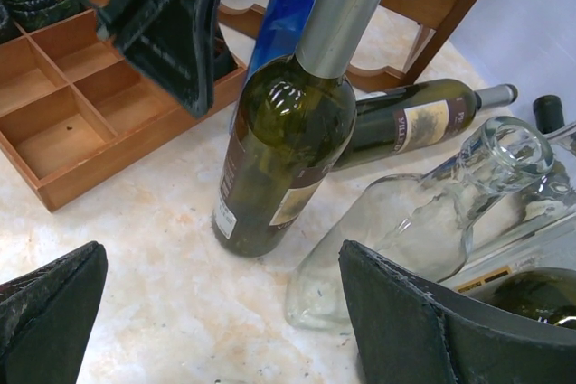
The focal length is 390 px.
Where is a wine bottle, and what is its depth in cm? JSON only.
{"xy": [296, 110], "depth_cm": 21.9}
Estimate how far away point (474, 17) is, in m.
0.58
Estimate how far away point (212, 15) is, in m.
0.28
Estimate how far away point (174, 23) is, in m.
0.27
